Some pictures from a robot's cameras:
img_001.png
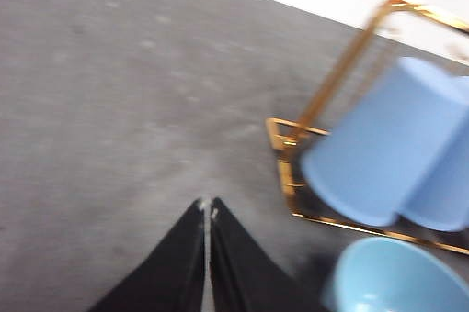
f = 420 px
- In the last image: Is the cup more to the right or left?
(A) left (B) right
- (B) right
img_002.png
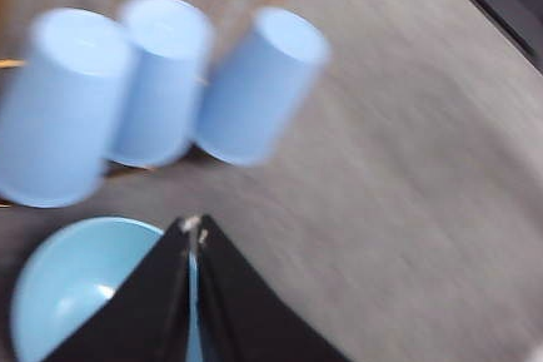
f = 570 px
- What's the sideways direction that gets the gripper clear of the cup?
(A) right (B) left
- (A) right
